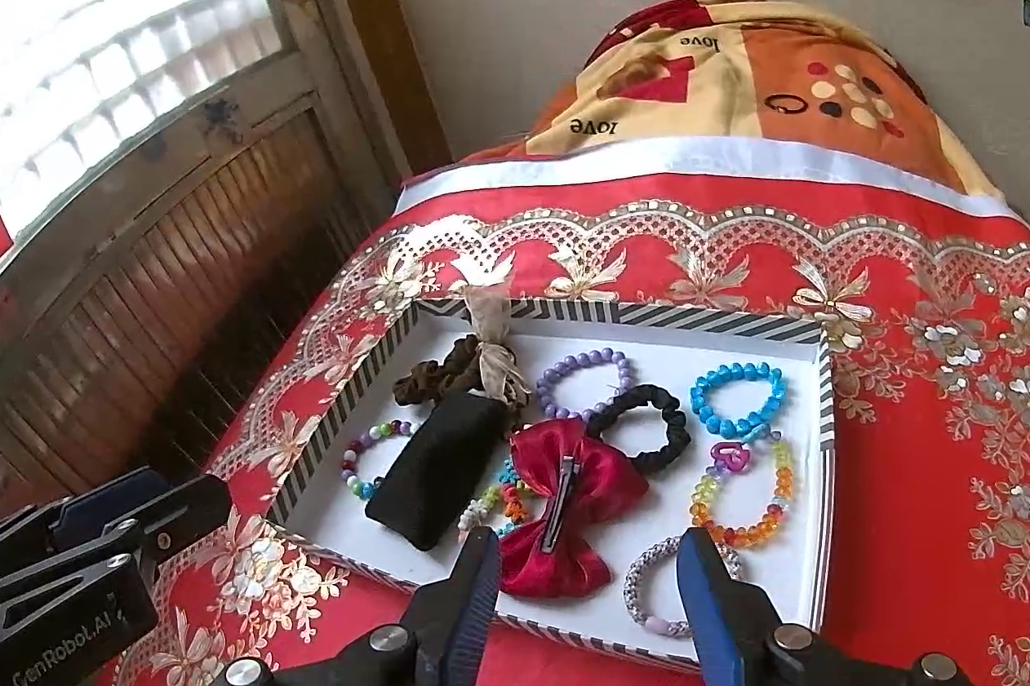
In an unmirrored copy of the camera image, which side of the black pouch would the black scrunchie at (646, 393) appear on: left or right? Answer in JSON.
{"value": "right"}
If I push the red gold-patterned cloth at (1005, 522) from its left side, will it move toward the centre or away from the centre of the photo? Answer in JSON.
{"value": "away from the centre"}
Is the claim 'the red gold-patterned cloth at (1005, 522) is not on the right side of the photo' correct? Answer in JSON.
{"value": "no"}
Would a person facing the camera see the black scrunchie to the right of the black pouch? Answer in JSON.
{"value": "no"}
